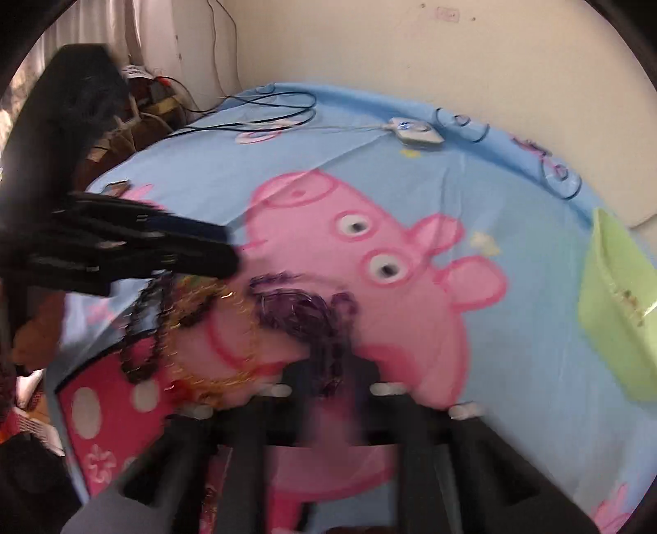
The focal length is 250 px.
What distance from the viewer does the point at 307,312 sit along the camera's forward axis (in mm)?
137

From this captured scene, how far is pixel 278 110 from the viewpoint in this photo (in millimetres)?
372

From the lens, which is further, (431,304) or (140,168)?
(140,168)

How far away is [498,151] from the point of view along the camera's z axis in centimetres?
24.1

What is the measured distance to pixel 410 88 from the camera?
11.66 inches

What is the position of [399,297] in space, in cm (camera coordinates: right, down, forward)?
(4.0, 1.0, 14.2)

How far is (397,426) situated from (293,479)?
0.063 m

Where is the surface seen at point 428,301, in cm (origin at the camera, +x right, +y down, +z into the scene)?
(5.8, 1.3, 14.0)

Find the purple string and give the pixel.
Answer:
(304, 308)

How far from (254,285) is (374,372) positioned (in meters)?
0.092

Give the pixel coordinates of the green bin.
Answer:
(616, 308)

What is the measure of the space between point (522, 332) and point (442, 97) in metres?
0.343

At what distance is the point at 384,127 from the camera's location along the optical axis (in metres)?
0.296

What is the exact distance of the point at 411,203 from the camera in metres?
0.195

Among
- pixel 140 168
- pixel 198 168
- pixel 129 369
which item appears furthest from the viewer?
pixel 140 168

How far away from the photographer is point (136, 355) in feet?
0.398

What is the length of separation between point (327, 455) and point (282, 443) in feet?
0.133

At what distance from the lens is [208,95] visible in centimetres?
47.8

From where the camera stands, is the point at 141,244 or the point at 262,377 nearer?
the point at 141,244
